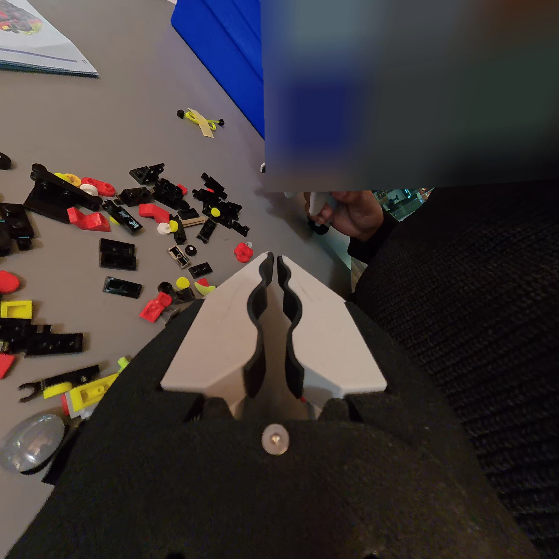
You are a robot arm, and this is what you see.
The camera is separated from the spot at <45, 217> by 112 mm.
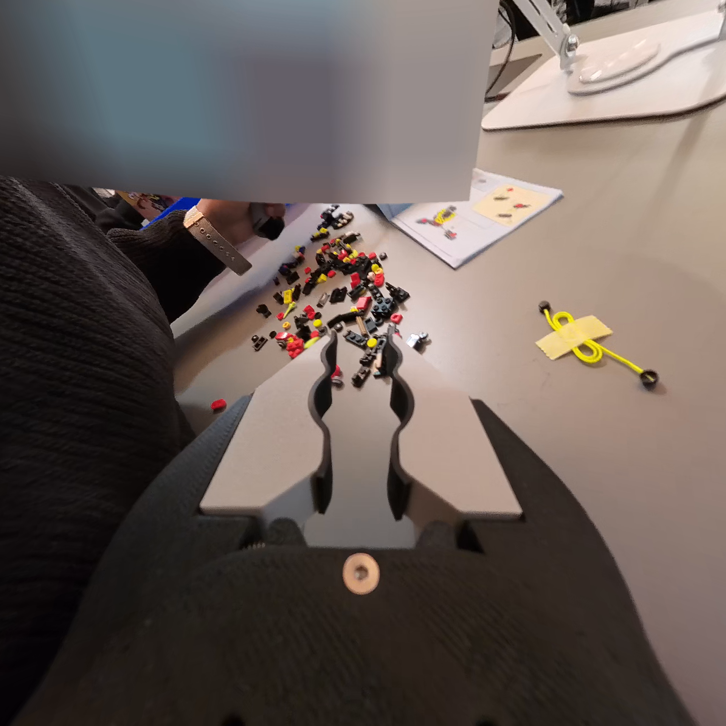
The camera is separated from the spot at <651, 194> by 209 mm.
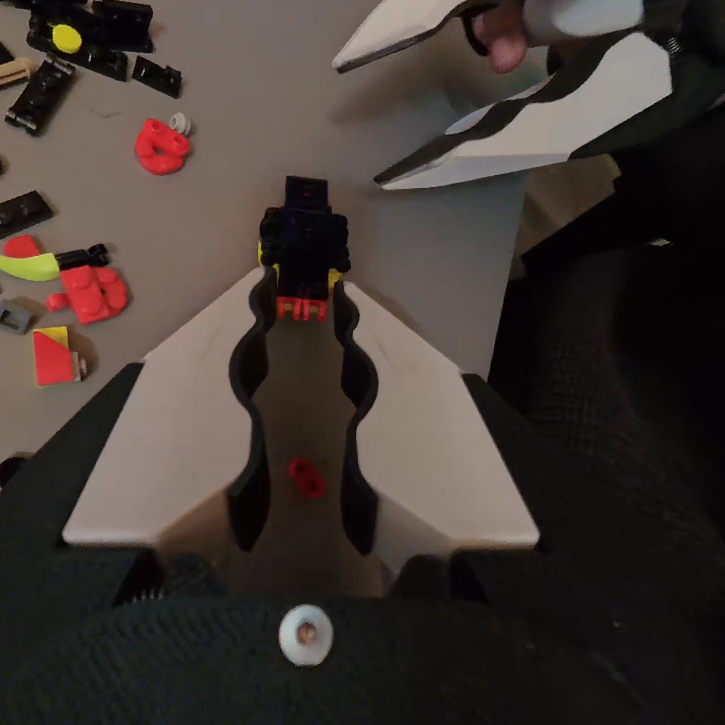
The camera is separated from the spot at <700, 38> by 153 mm.
